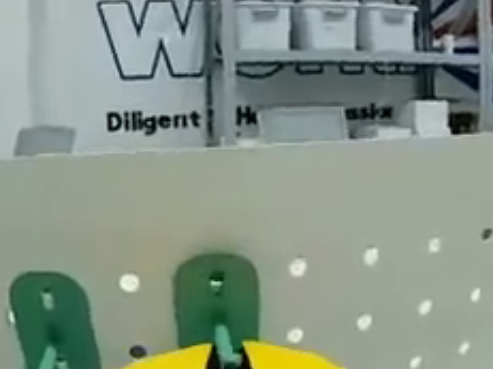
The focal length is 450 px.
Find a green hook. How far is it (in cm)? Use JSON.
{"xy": [216, 306], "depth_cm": 12.7}
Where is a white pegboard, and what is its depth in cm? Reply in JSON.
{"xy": [485, 274], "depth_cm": 14.9}
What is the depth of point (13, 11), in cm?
209.2
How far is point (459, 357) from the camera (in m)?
0.154
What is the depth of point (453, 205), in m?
0.142
